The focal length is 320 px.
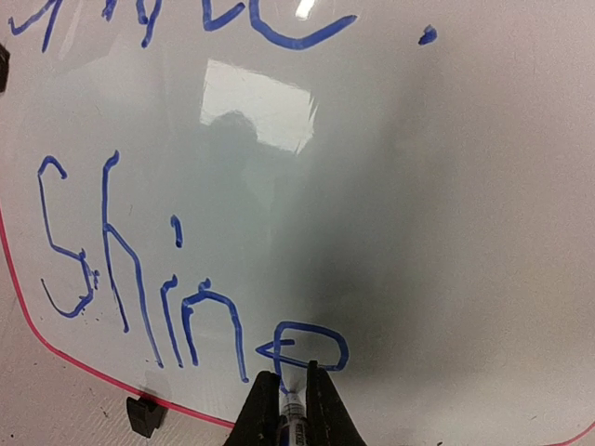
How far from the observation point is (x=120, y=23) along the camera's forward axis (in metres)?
0.09

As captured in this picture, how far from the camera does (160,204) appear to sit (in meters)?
0.11

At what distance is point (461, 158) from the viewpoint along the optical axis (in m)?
0.09

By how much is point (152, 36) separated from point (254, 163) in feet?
0.19

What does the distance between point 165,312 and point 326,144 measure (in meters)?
0.10

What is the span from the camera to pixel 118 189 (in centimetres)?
11.5

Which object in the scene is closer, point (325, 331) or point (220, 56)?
point (220, 56)

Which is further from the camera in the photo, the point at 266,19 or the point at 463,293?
the point at 463,293

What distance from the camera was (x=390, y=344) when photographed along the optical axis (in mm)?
122

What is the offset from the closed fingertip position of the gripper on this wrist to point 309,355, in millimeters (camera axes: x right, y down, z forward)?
(6, 5, 36)

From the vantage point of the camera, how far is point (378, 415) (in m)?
0.14

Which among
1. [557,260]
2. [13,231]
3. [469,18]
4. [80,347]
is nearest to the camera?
[469,18]

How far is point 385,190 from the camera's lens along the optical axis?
0.10 meters

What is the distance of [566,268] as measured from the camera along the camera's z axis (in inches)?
3.80

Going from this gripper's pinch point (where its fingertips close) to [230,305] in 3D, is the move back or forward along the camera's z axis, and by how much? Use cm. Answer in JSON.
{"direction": "forward", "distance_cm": 3.2}

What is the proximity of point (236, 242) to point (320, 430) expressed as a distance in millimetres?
71

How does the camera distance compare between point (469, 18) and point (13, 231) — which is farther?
point (13, 231)

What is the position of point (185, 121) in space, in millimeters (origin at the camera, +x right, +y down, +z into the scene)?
(-36, -35, 101)

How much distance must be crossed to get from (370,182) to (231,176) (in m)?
0.05

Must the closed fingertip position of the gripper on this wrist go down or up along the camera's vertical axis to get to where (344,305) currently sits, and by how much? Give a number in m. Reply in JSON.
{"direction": "up", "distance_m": 0.020}

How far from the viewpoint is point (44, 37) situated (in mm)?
94

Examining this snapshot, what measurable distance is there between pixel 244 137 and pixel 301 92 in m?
0.02

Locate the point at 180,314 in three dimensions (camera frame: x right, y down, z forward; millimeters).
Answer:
(-49, 41, 133)

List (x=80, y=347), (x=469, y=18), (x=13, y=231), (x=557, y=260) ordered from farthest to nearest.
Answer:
(x=80, y=347) > (x=13, y=231) > (x=557, y=260) > (x=469, y=18)

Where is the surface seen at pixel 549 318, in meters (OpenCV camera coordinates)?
(0.115, 0.042, 0.105)

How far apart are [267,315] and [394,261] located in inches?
2.14

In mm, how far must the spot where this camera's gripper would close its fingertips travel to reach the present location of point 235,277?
47
